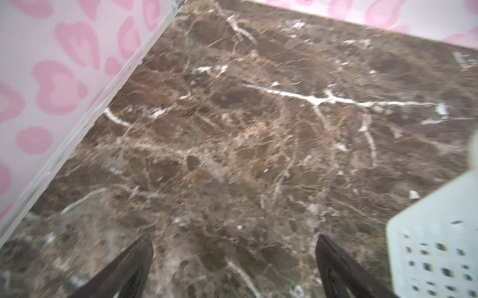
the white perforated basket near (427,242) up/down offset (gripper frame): down 0.023 m
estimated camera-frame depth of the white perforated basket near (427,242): 0.121 m
